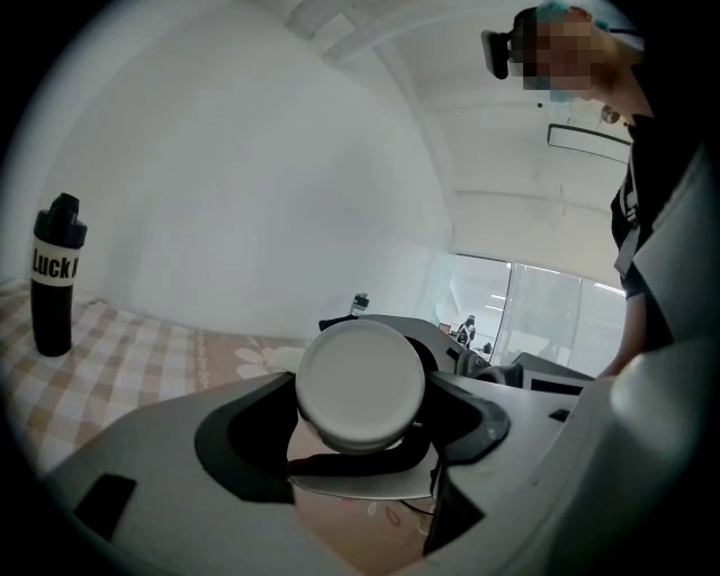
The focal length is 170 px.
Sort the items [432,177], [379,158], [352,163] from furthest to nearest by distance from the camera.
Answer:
[432,177] → [379,158] → [352,163]

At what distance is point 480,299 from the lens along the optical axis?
2.408m

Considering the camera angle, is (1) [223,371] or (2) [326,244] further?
(2) [326,244]

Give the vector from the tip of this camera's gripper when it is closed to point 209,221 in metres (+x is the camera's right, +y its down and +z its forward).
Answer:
(-0.394, -0.224, 0.226)

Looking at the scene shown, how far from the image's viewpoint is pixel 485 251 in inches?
83.62

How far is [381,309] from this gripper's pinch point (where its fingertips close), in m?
0.982

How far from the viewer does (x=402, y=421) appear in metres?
0.073

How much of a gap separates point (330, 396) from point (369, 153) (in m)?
0.950

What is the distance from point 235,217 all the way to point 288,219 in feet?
0.542

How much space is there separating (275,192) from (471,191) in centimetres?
281.7

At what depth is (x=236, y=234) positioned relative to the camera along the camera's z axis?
1.309 feet

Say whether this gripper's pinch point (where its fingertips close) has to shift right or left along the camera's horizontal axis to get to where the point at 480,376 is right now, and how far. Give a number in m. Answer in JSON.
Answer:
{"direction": "right", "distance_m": 0.072}

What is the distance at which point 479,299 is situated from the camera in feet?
7.945

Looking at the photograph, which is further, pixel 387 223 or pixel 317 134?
pixel 387 223

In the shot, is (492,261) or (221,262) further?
(492,261)

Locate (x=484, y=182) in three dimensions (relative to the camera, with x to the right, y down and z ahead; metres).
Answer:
(1.773, -1.487, 1.865)

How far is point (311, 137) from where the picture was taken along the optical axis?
1.549ft

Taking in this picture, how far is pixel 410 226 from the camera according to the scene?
3.740ft

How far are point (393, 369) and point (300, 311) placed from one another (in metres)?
0.587

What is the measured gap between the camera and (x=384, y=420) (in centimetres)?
7.3

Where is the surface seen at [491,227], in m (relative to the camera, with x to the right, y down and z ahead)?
(1.913, -0.865, 2.034)

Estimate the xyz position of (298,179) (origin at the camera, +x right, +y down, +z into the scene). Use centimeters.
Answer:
(-20.3, -36.0, 49.3)

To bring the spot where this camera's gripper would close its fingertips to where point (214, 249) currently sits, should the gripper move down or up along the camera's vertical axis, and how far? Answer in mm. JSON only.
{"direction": "up", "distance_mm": 153}

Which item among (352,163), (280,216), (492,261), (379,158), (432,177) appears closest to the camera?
(280,216)

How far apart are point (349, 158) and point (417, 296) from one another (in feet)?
4.069

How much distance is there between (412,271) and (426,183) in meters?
0.770

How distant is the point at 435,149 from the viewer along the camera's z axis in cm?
135.3
